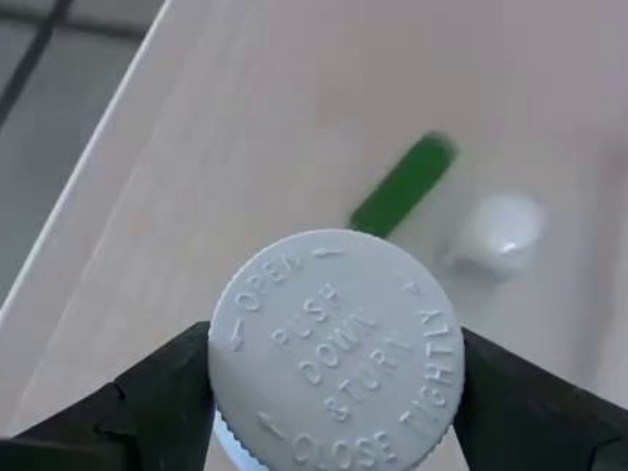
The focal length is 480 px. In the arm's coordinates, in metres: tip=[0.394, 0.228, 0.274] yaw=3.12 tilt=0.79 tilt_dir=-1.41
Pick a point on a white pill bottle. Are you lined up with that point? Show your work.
White pill bottle: pixel (335, 360)
Where the gripper would land if lowered straight down: (338, 351)
Error right in the picture ≈ 0.000 m
Error up in the picture ≈ -0.006 m
Picture right, in the arm's axes = (cos(yaw), sin(yaw)) = (cos(3.12), sin(3.12)) = (-1.000, 0.022)
Picture up, in the arm's axes = (-sin(yaw), cos(yaw)) = (-0.022, -1.000)
Move = error right · picture right + error up · picture up = 0.000 · (-1.000, 0.022) + (-0.006) · (-0.022, -1.000) = (0.000, 0.006) m
Goal = tip + move = (0.394, 0.228) + (0.000, 0.006) = (0.394, 0.234) m
Distance to move = √(0.000² + 0.006²) = 0.006 m
Lined up (within 0.02 m)? 0.006 < 0.02, so yes
